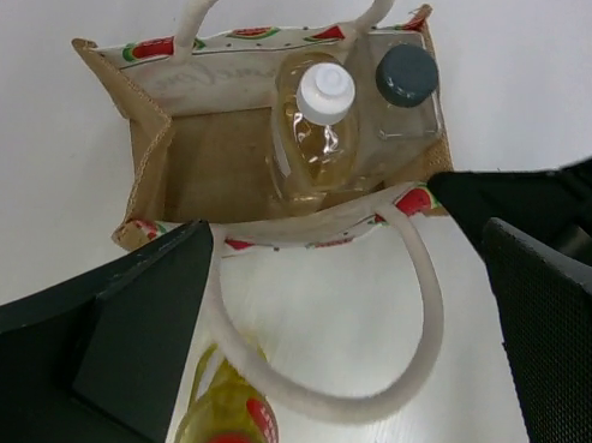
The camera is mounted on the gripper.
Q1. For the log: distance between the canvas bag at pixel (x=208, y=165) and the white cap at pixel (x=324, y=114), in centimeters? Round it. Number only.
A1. 19

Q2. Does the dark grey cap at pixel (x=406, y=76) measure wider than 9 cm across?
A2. no

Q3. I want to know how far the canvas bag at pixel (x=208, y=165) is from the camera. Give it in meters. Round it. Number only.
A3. 0.40

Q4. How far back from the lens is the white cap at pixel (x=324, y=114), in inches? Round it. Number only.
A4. 10

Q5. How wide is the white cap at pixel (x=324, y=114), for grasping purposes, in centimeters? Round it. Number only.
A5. 3

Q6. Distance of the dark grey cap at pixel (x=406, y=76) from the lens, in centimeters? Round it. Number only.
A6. 26

